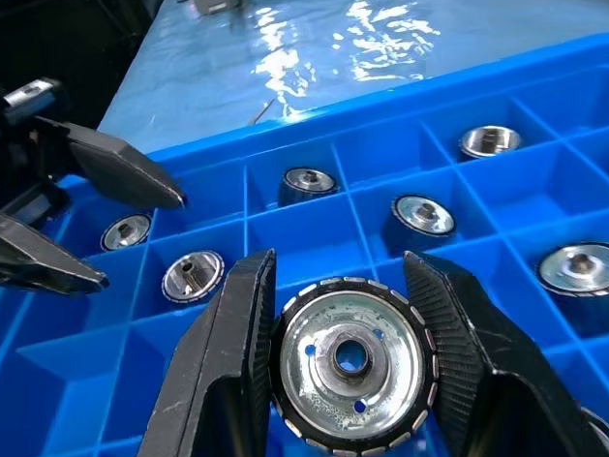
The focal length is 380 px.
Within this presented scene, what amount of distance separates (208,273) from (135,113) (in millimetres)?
326

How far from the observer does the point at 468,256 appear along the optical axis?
0.161m

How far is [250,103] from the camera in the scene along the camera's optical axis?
388 millimetres

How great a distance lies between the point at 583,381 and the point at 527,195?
0.354 feet

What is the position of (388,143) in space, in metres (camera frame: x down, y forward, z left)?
(-0.051, 0.229, -0.051)

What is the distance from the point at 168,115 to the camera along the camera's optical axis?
410mm

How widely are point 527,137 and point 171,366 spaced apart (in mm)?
220

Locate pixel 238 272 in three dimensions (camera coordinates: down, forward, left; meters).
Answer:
(0.010, 0.083, 0.014)

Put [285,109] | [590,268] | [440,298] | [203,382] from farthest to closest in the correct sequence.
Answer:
[285,109], [590,268], [440,298], [203,382]

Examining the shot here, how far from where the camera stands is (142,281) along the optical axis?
0.616 ft

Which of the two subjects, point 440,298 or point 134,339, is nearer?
point 440,298

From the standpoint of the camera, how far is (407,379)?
0.075 meters

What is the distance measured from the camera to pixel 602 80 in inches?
8.32

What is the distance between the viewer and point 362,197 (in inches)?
7.70

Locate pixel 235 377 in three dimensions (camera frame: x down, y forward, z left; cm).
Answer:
(2.3, 5.8, 1.1)

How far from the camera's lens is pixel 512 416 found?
0.060 m

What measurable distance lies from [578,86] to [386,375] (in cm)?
22.5

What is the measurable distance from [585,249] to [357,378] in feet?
0.429

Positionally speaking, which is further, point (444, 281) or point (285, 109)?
point (285, 109)

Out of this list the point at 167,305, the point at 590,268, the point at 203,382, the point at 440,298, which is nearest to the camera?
the point at 203,382

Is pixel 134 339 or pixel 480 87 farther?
pixel 480 87

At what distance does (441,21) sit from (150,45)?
1.543 ft

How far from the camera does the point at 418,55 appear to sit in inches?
14.92
